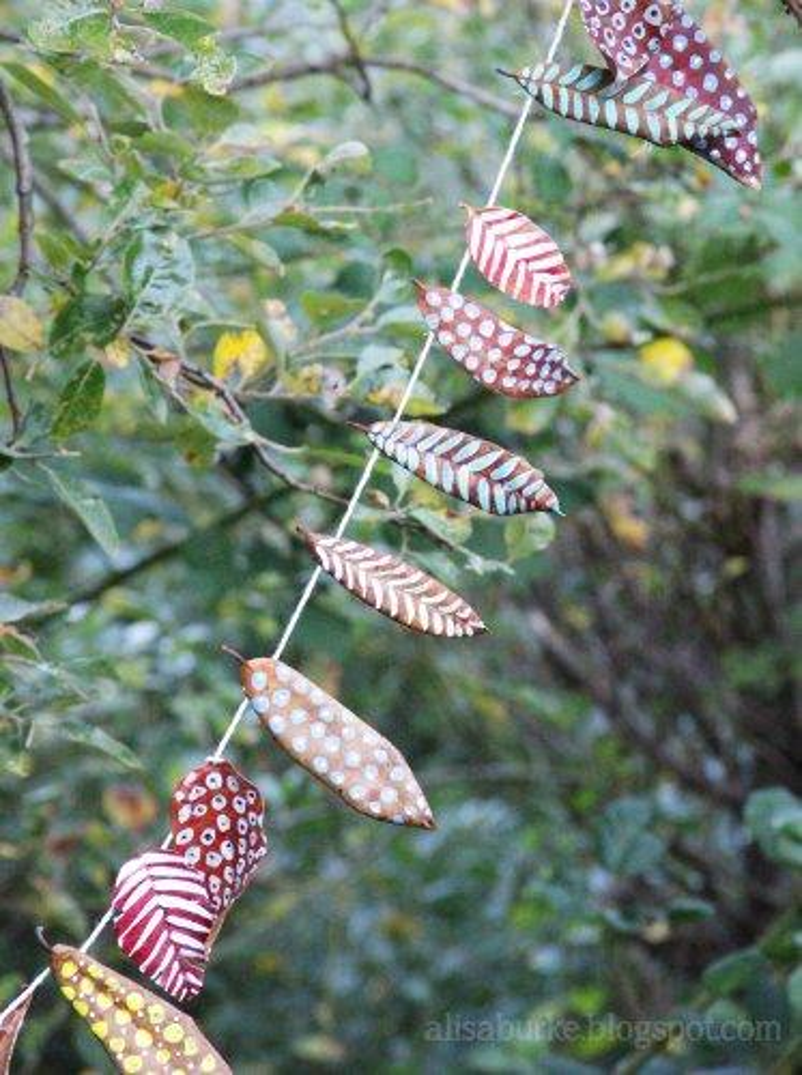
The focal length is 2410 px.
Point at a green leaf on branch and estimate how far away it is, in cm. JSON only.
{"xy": [87, 508], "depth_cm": 96.8}
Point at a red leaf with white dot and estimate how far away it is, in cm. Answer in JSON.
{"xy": [220, 828], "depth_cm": 77.6}
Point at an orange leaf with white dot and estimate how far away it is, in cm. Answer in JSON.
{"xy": [334, 744], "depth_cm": 76.8}
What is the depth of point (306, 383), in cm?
103.1
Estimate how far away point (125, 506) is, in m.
1.388
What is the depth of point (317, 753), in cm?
76.5
